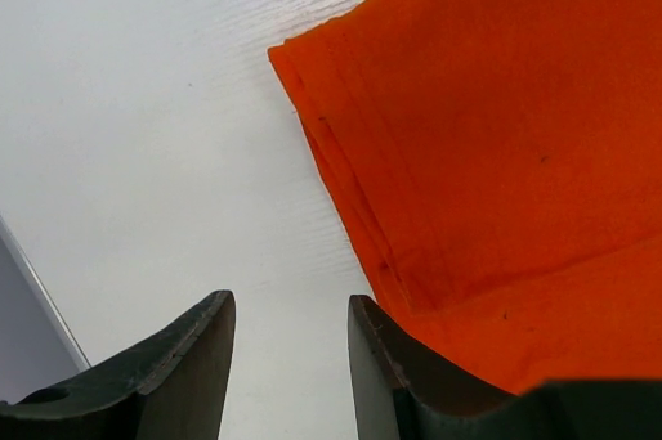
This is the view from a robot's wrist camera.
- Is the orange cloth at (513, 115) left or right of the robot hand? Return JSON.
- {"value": "right"}
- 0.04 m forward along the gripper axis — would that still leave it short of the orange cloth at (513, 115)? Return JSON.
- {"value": true}
